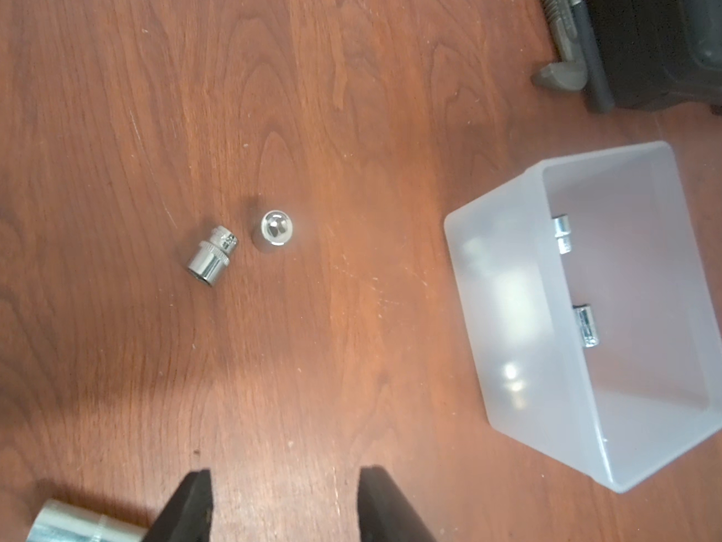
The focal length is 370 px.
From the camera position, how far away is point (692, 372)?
0.249 metres

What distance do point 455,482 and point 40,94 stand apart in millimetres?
296

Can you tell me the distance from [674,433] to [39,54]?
364mm

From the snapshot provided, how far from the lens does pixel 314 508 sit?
0.193m

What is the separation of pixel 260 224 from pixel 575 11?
304 millimetres

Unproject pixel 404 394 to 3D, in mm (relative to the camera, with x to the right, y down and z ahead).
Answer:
(23, 68, 227)

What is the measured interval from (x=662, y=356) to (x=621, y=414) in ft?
0.133

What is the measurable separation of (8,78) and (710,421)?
1.269ft

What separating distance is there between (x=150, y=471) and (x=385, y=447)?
0.410 feet

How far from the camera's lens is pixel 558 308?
0.631 ft

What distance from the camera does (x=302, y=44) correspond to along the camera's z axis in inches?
8.63

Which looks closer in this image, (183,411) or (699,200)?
(183,411)

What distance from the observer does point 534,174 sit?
192 mm

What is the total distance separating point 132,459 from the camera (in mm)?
152

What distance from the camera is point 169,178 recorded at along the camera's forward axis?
0.567 ft

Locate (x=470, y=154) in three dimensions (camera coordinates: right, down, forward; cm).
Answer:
(7.2, -7.5, 27.5)

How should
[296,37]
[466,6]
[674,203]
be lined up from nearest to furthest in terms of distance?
1. [296,37]
2. [674,203]
3. [466,6]

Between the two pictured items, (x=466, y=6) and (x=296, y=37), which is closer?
(x=296, y=37)

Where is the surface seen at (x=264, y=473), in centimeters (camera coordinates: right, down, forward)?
(-5.0, 9.6, 18.1)

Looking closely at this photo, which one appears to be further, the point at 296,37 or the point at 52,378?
the point at 296,37

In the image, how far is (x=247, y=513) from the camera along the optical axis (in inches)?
6.89

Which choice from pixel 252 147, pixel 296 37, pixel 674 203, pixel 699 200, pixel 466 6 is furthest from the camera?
pixel 699 200

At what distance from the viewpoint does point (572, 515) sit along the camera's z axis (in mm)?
283
